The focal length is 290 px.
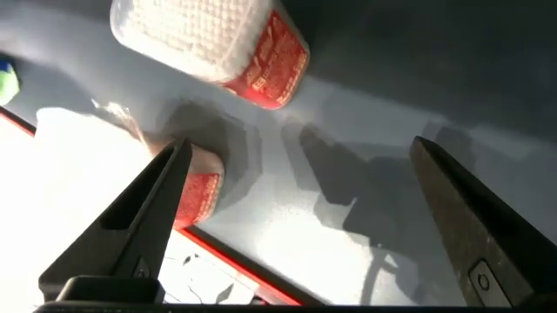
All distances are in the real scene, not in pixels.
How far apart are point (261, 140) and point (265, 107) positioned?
0.079 feet

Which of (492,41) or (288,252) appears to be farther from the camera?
(288,252)

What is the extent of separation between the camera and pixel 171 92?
0.824ft

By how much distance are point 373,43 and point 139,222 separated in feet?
0.542

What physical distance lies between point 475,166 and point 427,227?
0.135ft

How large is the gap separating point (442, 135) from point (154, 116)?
0.227 metres

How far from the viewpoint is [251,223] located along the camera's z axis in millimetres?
211

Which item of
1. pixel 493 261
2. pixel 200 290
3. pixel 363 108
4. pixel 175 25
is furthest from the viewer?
pixel 200 290

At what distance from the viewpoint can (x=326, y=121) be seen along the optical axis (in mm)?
184

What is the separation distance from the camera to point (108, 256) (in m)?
0.069

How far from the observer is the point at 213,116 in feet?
0.759

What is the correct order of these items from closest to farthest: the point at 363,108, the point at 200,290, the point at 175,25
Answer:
the point at 175,25
the point at 363,108
the point at 200,290

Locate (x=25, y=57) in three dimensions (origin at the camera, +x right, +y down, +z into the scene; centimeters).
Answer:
(-31.4, -12.1, 34.8)

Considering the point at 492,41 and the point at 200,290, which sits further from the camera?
the point at 200,290

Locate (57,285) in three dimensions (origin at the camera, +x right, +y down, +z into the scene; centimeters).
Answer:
(-4.9, 2.9, 6.2)

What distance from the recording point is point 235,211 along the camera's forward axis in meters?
0.217

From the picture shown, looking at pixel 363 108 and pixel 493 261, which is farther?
pixel 363 108

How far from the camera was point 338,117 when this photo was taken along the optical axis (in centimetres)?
18.1

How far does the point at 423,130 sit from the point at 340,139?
0.154 feet

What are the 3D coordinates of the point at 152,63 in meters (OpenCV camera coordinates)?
(-0.118, -0.085, 0.263)

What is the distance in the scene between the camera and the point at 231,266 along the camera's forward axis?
8.45 inches

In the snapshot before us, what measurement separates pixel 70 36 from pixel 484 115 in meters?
0.400

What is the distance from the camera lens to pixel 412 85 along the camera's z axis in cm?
16.7
